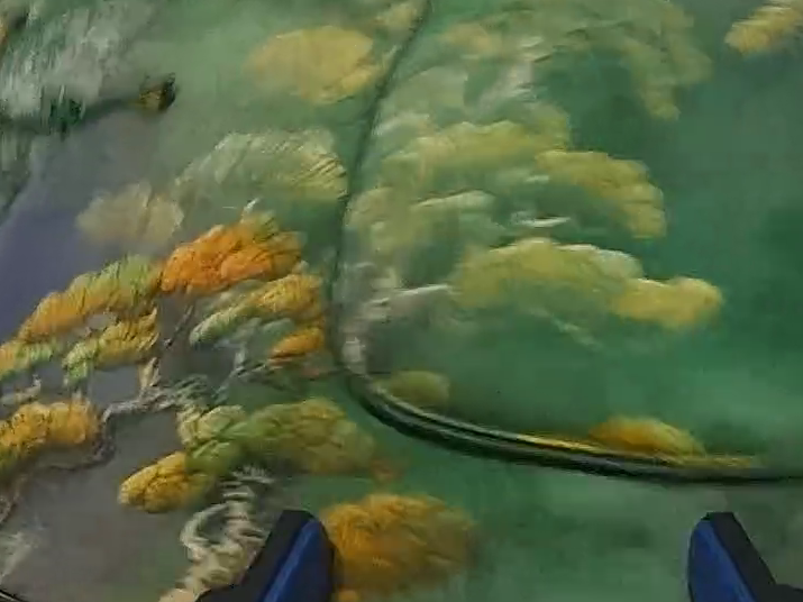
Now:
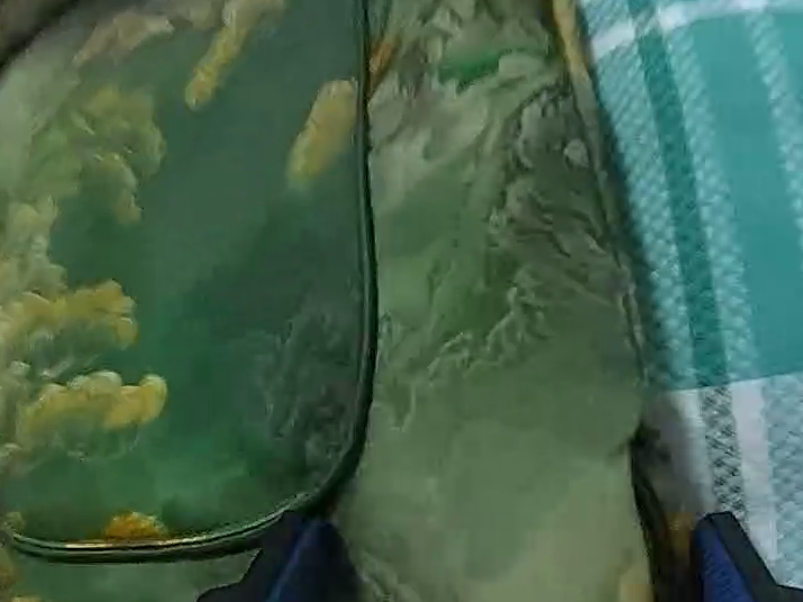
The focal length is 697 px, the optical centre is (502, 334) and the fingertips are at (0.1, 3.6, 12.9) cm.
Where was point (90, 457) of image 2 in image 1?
[592, 340]
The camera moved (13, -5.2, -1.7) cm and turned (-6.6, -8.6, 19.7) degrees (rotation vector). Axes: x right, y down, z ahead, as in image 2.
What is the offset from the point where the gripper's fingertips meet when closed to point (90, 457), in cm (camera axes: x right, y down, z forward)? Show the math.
Same point in image 1: (592, 340)
Lens distortion: too large to triangulate
Depth by eye: about 13.6 cm
Right of the camera: about -9.3 cm
Down from the camera: about 2.8 cm
Offset = (right, down, depth) - fingertips = (-9.3, 2.8, 13.6) - (0.1, 3.6, 12.9) = (-9.4, -0.8, 0.7) cm
Between the fingers? no
